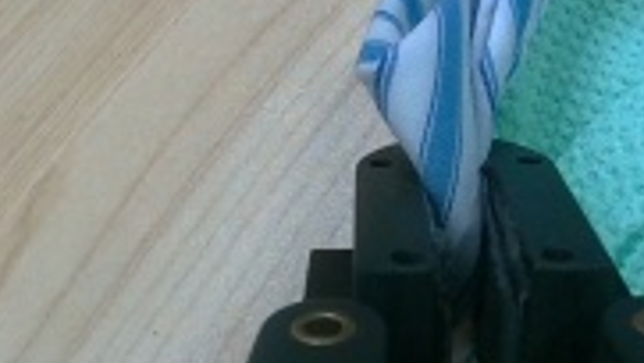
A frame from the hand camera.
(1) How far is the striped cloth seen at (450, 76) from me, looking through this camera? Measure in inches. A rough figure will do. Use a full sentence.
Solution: The z-distance from the camera to the striped cloth seen at (450, 76) is 3 in.
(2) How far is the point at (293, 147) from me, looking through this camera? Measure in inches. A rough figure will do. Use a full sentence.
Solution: The z-distance from the camera to the point at (293, 147) is 5 in.
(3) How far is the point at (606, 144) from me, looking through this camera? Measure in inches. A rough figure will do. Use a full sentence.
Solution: The z-distance from the camera to the point at (606, 144) is 4 in.
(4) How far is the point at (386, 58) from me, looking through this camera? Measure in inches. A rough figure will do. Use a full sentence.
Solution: The z-distance from the camera to the point at (386, 58) is 4 in.
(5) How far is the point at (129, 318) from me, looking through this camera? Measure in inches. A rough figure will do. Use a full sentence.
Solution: The z-distance from the camera to the point at (129, 318) is 5 in.
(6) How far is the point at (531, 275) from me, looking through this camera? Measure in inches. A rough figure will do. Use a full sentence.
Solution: The z-distance from the camera to the point at (531, 275) is 3 in.
